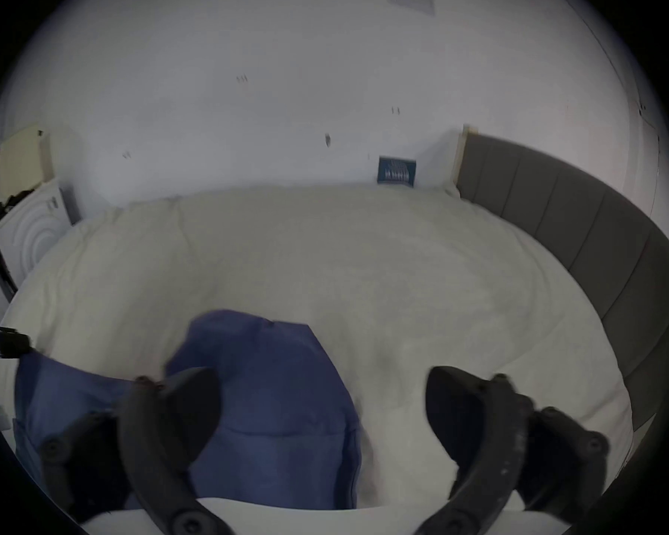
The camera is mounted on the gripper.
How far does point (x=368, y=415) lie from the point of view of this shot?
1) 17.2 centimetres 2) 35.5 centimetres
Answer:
1)
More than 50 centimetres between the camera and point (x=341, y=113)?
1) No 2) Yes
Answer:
2)
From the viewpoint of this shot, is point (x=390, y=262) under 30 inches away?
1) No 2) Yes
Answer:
2)
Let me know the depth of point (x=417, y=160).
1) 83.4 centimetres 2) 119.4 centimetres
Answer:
1)
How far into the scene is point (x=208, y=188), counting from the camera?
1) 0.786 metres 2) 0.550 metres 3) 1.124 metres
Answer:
1)
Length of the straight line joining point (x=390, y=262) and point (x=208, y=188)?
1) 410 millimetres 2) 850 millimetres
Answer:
2)
